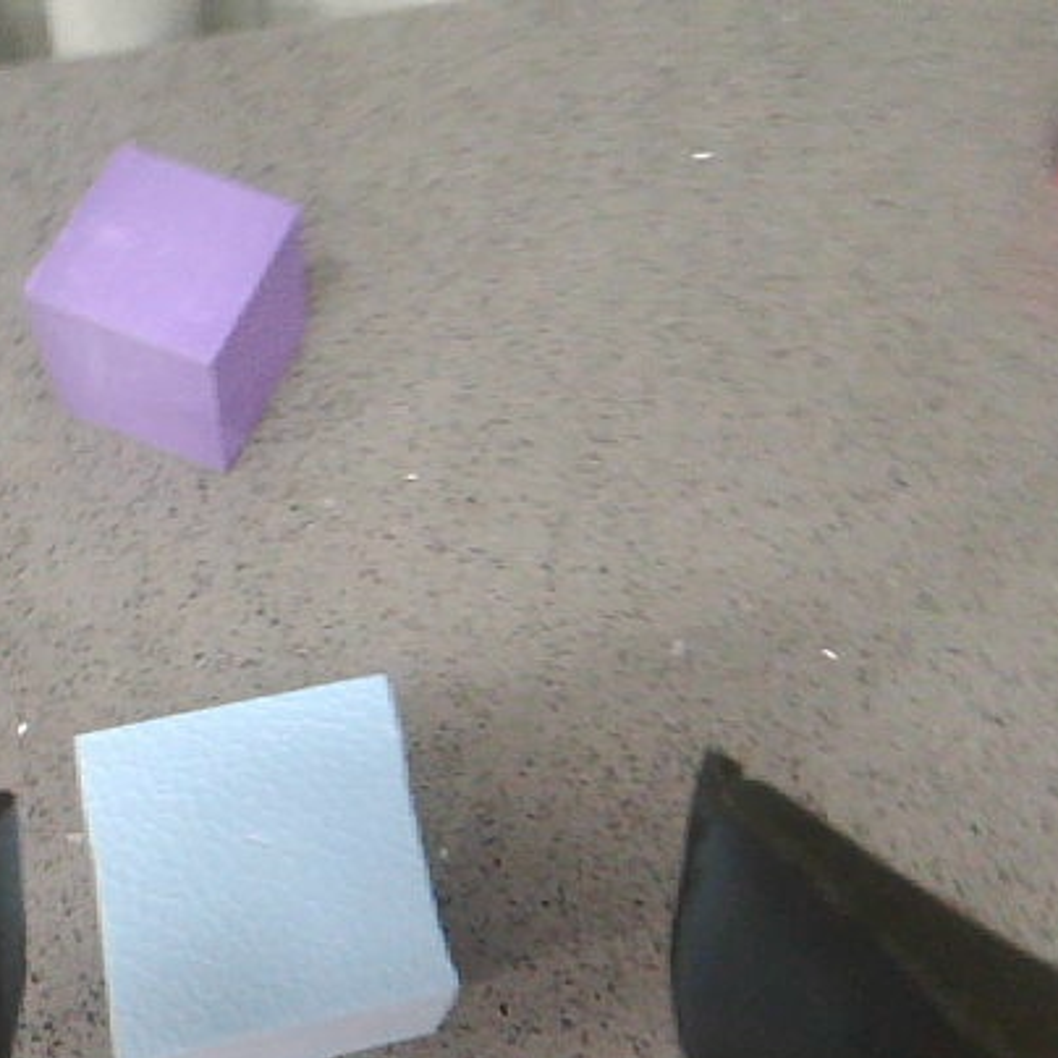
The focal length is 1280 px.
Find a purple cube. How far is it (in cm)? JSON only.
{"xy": [168, 294], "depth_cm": 35.5}
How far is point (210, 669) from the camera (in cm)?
37.2
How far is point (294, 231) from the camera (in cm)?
37.4
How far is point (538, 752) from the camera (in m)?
0.361
